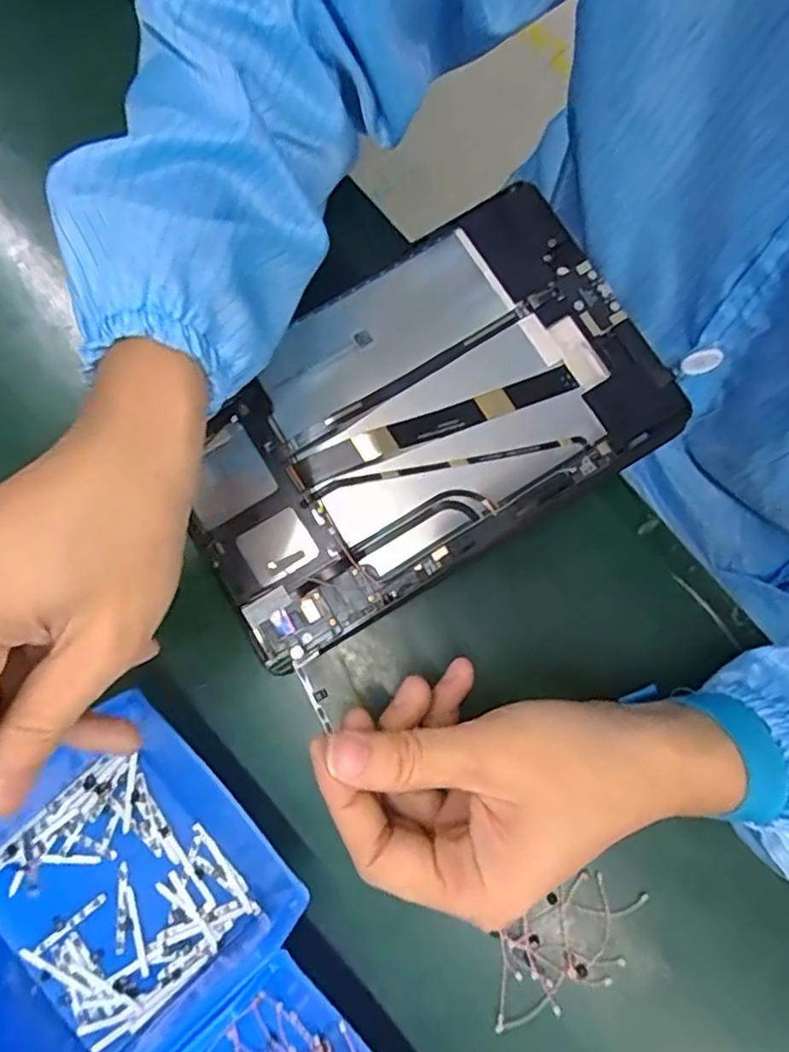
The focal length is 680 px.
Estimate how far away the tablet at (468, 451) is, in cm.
33.6
